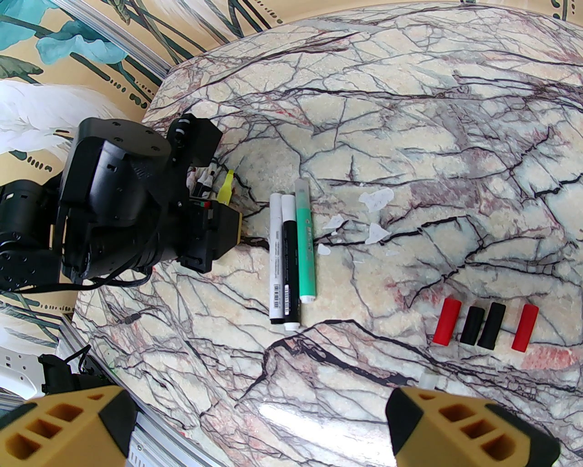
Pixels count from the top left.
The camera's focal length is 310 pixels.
Would you agree or disagree that, from the camera's view, the red cap at (450, 312) is not on the gripper's left? -> agree
If I pad the canvas so the red cap at (450, 312) ends up centred, which side needs the extra padding, left or right? -> right
